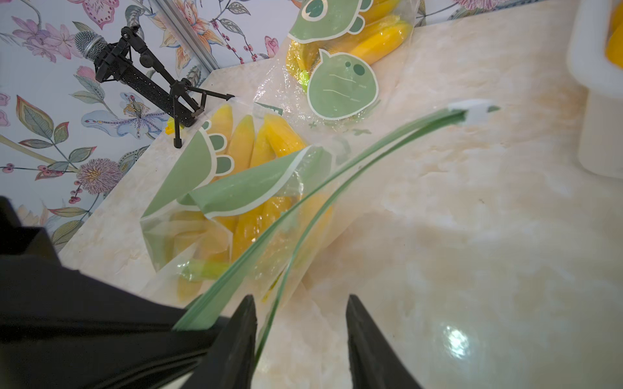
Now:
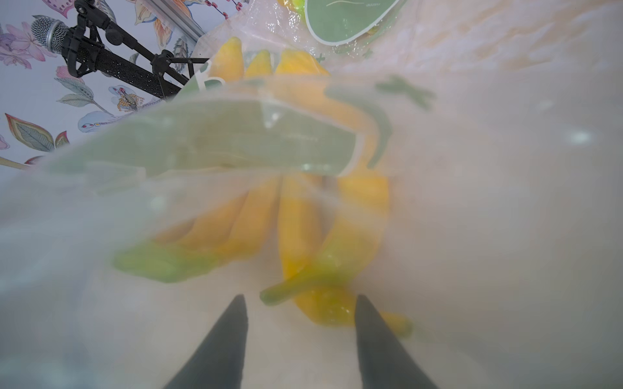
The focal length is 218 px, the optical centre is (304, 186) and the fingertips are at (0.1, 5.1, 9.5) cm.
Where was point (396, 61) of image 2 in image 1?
[365, 142]
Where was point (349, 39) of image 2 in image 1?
[335, 118]
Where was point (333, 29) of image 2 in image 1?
[325, 108]
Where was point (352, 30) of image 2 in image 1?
[339, 113]
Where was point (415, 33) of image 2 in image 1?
[380, 128]
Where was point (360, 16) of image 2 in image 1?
[346, 105]
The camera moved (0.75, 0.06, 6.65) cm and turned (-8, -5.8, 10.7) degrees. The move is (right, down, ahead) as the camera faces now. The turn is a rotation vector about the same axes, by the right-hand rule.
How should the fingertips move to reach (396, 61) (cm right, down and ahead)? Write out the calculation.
Same point in image 1: (365, 142)
Lens distortion: small, but non-square pixels can throw off triangulation
Depth by eye ≈ 20.4 cm
Right of the camera ≈ 8.6 cm
Down from the camera ≈ -10.9 cm
From the fingertips = (right, down, depth) - fingertips = (8.6, -10.9, 20.4) - (0.1, 5.1, 9.5) = (8.5, -16.0, 10.9) cm
Would closing now pinch that exact spot? no
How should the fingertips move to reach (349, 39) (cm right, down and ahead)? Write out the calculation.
Same point in image 1: (335, 118)
Lens distortion: small, but non-square pixels can throw off triangulation
Depth by eye ≈ 23.8 cm
Right of the camera ≈ 5.0 cm
Down from the camera ≈ -15.0 cm
From the fingertips = (right, down, depth) - fingertips = (5.0, -15.0, 23.8) - (0.1, 5.1, 9.5) = (4.9, -20.1, 14.3) cm
Would closing now pinch that exact spot? no
